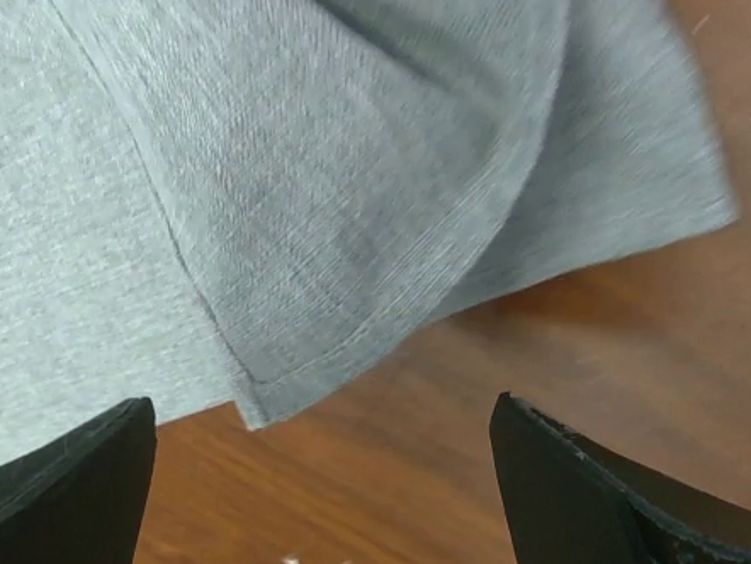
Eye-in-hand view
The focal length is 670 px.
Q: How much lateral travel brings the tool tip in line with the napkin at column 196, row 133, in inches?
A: left by 1.0 inches
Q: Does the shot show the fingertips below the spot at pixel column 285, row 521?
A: no
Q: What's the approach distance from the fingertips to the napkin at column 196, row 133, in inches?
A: 1.4 inches
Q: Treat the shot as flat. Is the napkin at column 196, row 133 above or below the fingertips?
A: above
